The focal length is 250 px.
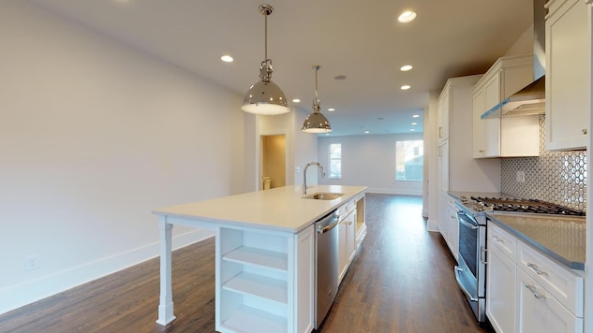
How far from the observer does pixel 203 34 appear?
271 cm

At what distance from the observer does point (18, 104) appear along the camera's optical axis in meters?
2.17

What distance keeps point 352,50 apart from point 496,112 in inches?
64.9

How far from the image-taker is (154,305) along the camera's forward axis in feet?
7.23

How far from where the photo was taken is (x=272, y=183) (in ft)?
25.5

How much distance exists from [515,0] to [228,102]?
3.96 meters

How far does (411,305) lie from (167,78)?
3976 millimetres

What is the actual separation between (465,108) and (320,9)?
2.38 m

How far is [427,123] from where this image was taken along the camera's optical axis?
574 cm

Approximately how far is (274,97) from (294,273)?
1341 mm

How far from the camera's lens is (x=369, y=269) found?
301 cm

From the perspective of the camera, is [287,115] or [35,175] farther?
[287,115]

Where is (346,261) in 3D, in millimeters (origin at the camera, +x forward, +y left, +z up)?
(2699, -534, -1024)

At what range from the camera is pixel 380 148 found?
1070 cm

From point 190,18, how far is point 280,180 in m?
5.67

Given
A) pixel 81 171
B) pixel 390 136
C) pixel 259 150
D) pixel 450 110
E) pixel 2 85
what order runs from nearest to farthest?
pixel 2 85, pixel 81 171, pixel 450 110, pixel 259 150, pixel 390 136

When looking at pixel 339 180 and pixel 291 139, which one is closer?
pixel 291 139

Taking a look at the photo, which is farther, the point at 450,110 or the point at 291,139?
the point at 291,139

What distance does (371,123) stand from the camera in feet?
26.4

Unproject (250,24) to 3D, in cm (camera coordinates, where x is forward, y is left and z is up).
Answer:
(250, 46, 142)

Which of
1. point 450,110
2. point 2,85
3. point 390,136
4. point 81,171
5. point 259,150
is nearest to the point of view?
point 2,85

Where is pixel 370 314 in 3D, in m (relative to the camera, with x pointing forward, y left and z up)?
(2.10, -0.62, -1.24)

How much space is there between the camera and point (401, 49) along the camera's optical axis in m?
2.99
